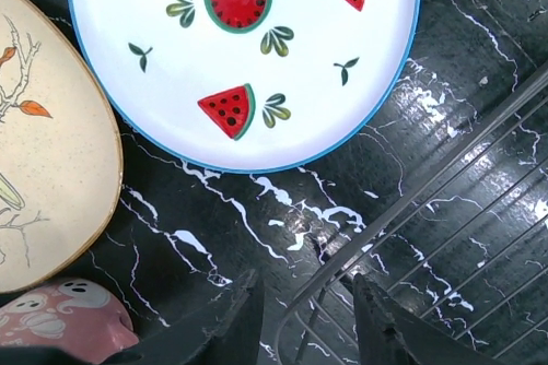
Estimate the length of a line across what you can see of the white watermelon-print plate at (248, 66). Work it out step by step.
Real size ≈ 18.8 cm
Edges: (91, 66), (401, 66)
Apparent size = 401 − 91 = 310 px
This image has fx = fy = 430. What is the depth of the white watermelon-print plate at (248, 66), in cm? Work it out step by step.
Depth = focal length × real size ÷ apparent size = 430 × 18.8 ÷ 310 = 26.1 cm
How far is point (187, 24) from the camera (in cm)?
26.2
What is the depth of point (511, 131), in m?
0.280
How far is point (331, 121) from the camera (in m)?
0.272
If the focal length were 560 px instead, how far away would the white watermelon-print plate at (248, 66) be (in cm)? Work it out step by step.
Depth = focal length × real size ÷ apparent size = 560 × 18.8 ÷ 310 = 34.0 cm
